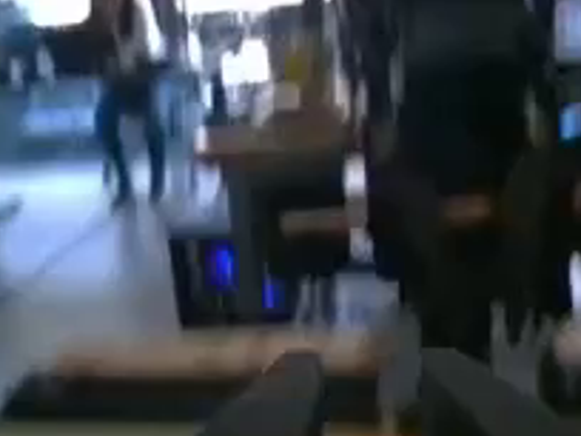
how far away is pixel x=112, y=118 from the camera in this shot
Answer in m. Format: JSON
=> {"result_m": 4.409}
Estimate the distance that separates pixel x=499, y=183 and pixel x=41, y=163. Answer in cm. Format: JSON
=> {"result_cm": 431.6}
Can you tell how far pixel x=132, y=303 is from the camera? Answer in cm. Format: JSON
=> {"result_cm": 336.3}
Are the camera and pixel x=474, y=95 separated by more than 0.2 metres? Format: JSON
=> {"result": true}
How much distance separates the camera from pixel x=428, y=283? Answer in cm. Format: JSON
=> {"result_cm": 40.5}
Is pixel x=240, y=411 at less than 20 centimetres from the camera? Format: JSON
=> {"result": true}
